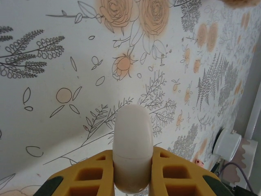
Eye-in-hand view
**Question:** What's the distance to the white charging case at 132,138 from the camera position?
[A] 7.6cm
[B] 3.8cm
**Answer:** [A] 7.6cm

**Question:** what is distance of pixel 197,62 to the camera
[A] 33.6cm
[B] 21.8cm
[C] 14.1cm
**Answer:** [B] 21.8cm

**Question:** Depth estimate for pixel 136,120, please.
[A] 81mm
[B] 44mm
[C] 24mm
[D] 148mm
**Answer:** [A] 81mm

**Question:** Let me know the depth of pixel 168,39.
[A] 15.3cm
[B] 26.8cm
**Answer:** [A] 15.3cm

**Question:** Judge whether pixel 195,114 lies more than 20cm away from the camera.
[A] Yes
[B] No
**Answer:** [A] Yes

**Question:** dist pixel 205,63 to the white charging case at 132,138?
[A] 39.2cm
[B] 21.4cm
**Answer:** [B] 21.4cm

